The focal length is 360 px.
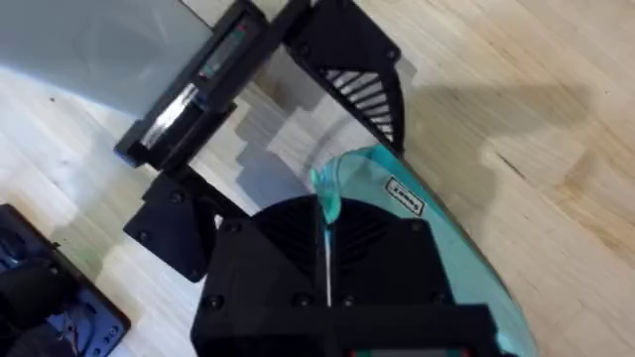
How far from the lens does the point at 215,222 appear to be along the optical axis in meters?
0.215

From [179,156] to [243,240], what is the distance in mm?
87

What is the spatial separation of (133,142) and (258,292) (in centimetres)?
10.7

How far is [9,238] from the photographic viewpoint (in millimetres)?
398

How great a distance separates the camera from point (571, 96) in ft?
0.906

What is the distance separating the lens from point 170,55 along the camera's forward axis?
157 mm

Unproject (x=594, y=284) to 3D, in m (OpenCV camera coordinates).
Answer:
(0.219, 0.089, 0.291)

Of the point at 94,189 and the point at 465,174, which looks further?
the point at 94,189

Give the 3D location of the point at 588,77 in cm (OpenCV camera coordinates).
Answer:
(20.1, -7.2, 27.2)

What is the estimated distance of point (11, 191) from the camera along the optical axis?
15.82 inches

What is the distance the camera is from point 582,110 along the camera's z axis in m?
0.276

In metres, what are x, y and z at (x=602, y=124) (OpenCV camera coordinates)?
(0.213, -0.037, 0.274)

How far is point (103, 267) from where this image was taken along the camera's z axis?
0.390m

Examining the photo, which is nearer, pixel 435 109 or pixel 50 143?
pixel 435 109

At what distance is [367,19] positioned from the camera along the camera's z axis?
0.609 feet

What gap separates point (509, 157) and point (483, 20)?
109 millimetres

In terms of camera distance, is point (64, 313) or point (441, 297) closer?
point (441, 297)

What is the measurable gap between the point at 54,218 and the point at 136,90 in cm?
33.0

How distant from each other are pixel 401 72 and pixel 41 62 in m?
0.244

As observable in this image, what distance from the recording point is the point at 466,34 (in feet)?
0.936

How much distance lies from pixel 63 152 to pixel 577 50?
480 mm

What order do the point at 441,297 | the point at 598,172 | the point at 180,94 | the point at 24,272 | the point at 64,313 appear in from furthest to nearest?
the point at 64,313 > the point at 24,272 > the point at 598,172 > the point at 180,94 > the point at 441,297

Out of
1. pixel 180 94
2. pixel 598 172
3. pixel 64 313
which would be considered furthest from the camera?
pixel 64 313
